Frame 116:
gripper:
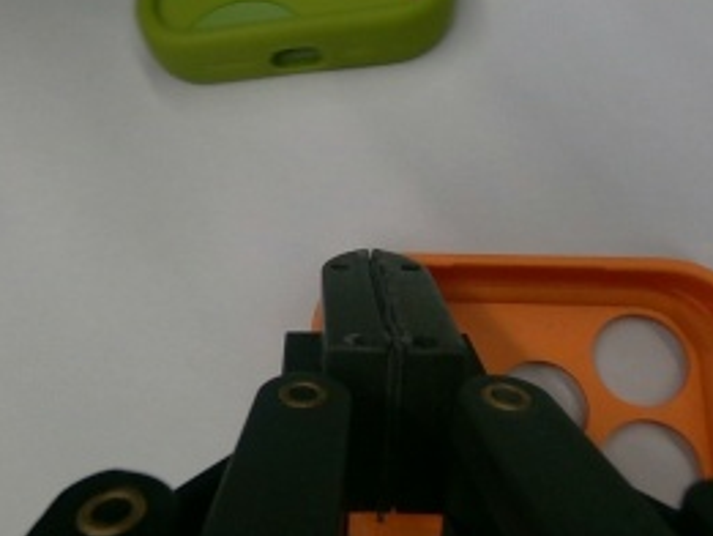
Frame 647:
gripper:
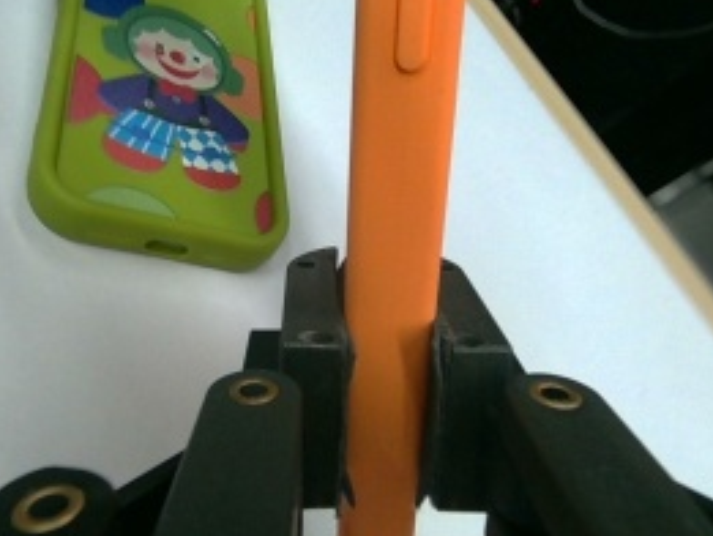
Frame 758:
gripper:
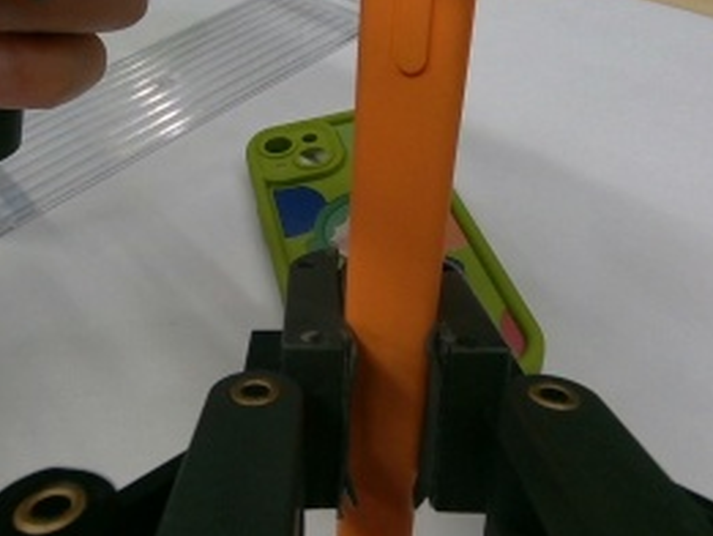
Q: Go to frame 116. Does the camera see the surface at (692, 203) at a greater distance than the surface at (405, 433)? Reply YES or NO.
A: YES
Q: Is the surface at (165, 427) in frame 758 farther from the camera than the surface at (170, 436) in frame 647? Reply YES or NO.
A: YES
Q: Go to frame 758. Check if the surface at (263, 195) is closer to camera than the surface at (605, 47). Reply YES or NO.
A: YES
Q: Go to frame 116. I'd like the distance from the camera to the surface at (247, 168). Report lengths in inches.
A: 5.3
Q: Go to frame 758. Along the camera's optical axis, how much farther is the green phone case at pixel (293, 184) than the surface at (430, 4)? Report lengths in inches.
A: 7.1
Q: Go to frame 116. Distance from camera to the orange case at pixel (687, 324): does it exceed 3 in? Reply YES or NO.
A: YES
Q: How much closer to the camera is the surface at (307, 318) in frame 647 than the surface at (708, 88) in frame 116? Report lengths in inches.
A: 1.9
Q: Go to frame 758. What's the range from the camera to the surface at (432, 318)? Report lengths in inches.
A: 3.2
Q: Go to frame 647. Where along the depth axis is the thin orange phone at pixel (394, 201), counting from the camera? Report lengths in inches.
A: 3.0
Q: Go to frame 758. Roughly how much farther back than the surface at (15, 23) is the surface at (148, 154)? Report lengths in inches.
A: 6.1
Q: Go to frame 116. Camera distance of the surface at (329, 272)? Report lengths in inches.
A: 3.7
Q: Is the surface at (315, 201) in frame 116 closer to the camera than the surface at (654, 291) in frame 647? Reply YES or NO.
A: YES
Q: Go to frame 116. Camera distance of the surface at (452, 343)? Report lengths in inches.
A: 2.9
